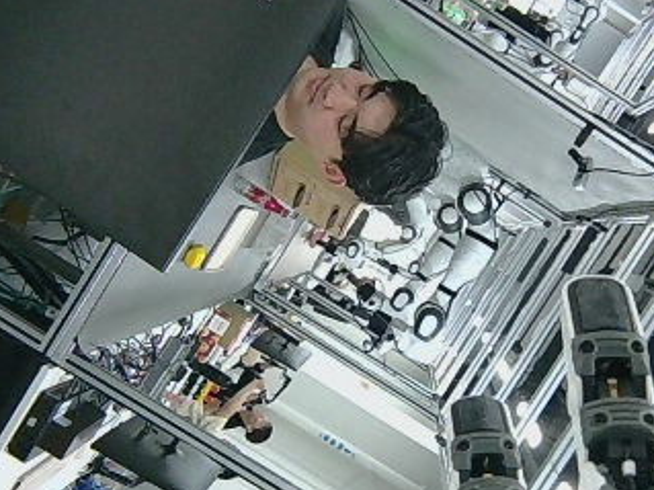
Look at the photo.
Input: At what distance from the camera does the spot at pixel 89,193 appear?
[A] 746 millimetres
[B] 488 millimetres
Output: [A]
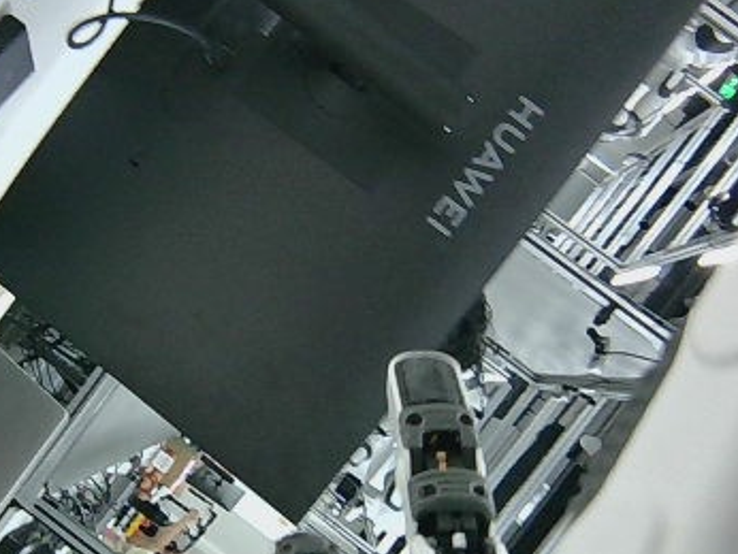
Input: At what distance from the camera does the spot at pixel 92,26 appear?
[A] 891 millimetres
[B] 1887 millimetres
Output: [A]
